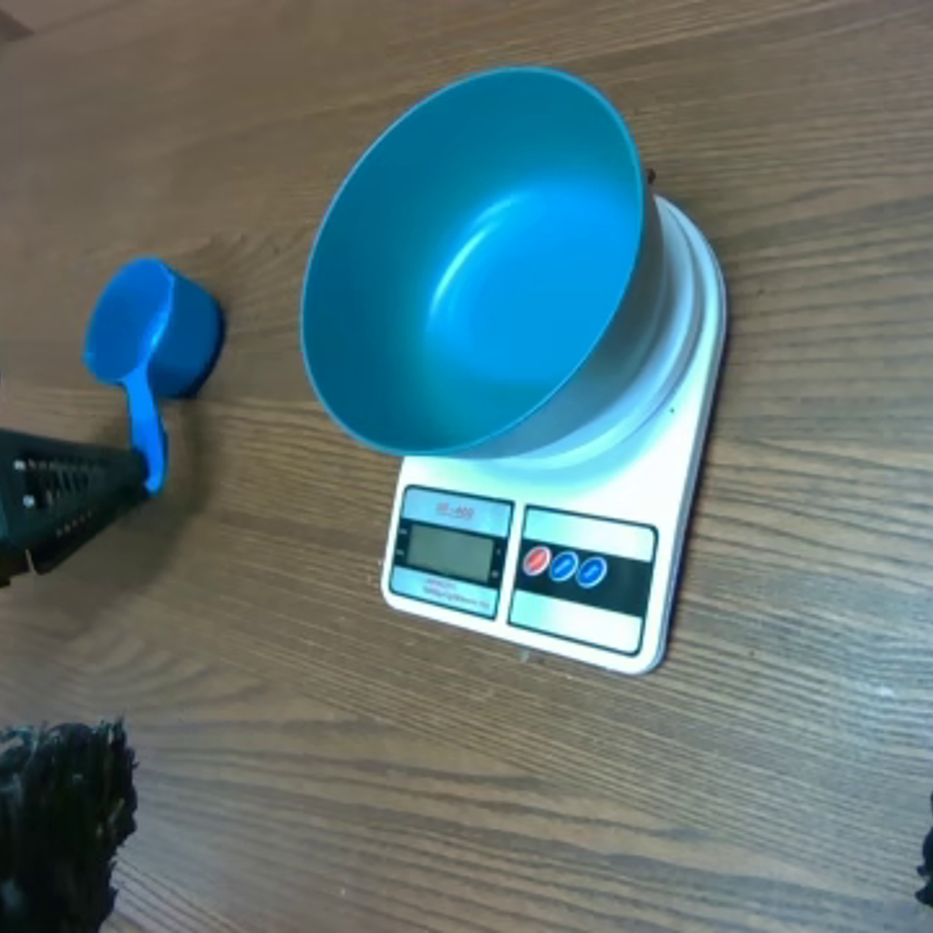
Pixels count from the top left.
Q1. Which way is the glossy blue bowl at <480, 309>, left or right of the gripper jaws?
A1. Easy: left.

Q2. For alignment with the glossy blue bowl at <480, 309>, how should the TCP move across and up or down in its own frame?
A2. The gripper should go 3.3 centimetres to the left and 3.0 centimetres down.

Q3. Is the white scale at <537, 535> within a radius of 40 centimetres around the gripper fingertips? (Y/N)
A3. Y

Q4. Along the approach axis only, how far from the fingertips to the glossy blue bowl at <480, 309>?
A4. The glossy blue bowl at <480, 309>: 32.5 centimetres.

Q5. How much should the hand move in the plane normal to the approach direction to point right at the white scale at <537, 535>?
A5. In the gripper frame, pointing the fingers straight at the white scale at <537, 535> calls for a shift of 0.5 centimetres to the left and 11.6 centimetres down.

